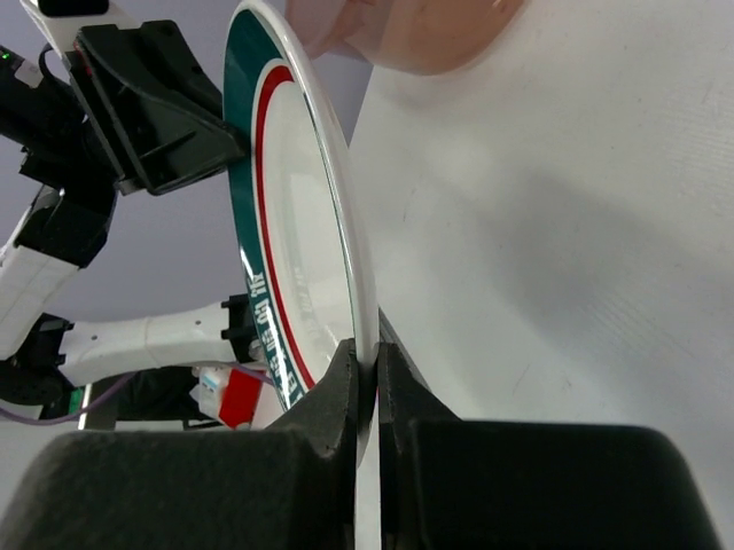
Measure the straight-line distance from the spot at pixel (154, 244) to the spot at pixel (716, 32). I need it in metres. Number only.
0.789

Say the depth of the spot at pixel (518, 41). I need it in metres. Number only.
0.399

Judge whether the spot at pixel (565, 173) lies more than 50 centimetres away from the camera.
No

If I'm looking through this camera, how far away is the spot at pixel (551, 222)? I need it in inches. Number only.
13.3

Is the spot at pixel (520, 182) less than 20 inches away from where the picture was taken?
Yes

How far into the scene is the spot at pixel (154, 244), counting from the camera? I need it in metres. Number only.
0.785

